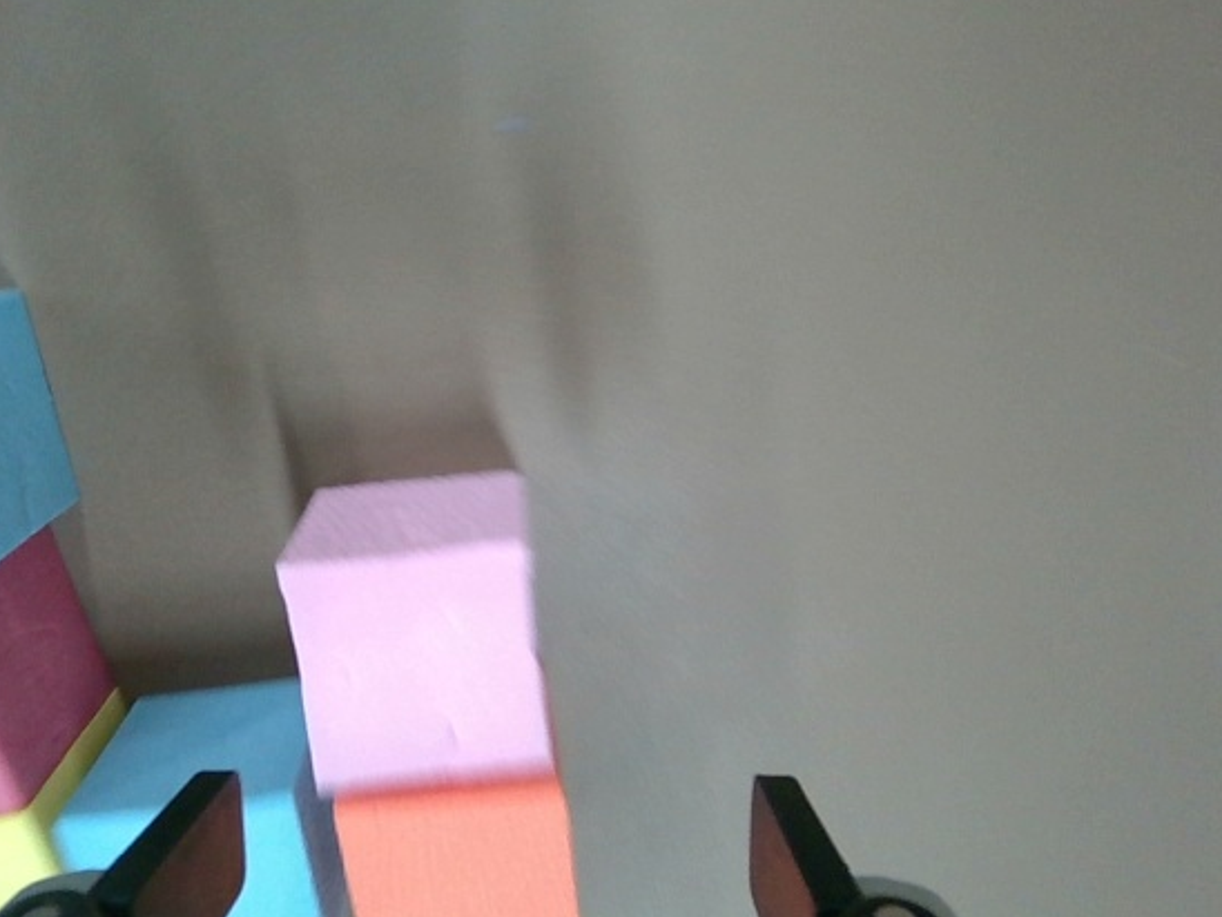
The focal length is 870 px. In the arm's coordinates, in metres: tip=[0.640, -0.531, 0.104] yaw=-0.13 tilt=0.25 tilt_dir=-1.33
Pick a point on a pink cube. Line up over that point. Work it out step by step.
Pink cube: at (418, 623)
Spot straight below the gripper: (491, 718)
Offset right in the image ≈ -0.015 m
Offset up in the image ≈ 0.024 m
Image right, in the arm's axes = (cos(yaw), sin(yaw)) = (cos(-0.13), sin(-0.13)) = (0.992, -0.130)
Image up, in the arm's axes = (-sin(yaw), cos(yaw)) = (0.130, 0.992)
Move = offset right × image right + offset up × image up = -0.015 × (0.992, -0.130) + 0.024 × (0.130, 0.992) = (-0.012, 0.026) m
Goal = tip + move = (0.640, -0.531) + (-0.012, 0.026) = (0.628, -0.505) m
Distance to move = √((-0.012)² + 0.026²) = 0.029 m
Lined up already (within 0.02 m)? 0.029 ≥ 0.02, so no
